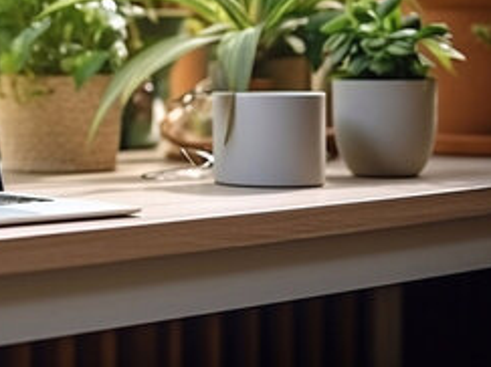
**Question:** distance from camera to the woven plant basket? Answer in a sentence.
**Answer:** I'd say 2.35 m.

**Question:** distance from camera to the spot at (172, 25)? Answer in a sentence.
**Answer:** I'd say 2.58 m.

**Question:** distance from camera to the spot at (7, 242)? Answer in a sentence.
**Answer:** I'd say 1.79 m.

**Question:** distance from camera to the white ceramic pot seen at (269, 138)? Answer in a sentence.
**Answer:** I'd say 2.18 m.

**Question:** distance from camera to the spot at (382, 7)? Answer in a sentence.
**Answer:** I'd say 2.33 m.

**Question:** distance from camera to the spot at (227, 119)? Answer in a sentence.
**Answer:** I'd say 2.21 m.

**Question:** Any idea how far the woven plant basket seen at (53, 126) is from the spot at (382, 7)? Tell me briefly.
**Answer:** 0.37 m or so.

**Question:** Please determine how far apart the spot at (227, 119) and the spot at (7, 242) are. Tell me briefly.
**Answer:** approx 0.48 m

